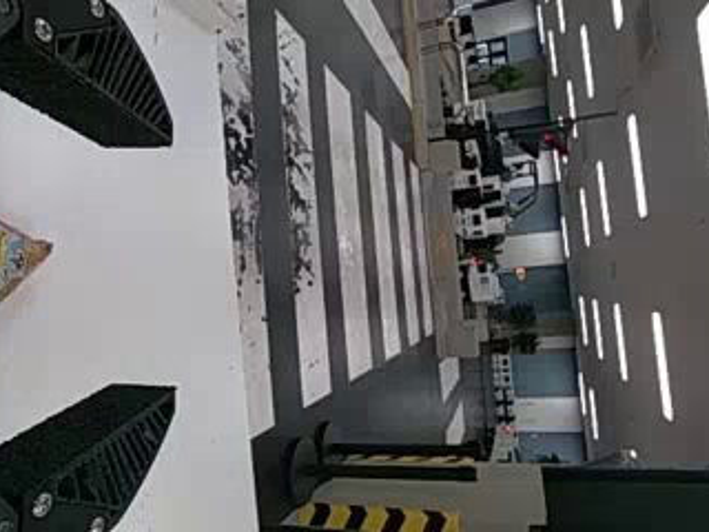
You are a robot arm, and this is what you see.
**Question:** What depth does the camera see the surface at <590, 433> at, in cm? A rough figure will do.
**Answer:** It's about 1187 cm away.

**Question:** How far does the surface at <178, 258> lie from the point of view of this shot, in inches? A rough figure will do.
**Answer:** That's 24 in.

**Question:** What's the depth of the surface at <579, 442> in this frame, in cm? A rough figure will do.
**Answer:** The surface at <579, 442> sits about 1317 cm away.

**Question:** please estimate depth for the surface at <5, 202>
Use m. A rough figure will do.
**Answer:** About 0.41 m.

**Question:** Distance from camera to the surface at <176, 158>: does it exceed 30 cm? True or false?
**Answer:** true

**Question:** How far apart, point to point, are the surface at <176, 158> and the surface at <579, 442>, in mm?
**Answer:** 14921 mm

